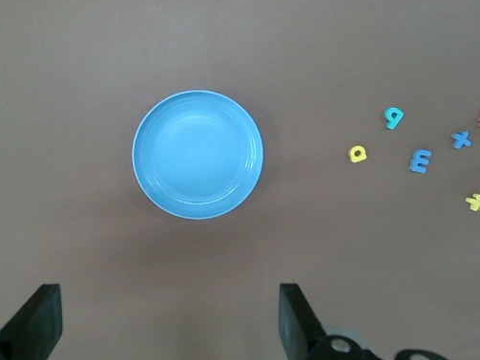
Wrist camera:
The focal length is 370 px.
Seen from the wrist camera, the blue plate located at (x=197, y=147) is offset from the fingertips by 0.5 inches right.
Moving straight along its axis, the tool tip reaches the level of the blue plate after 16.3 inches.
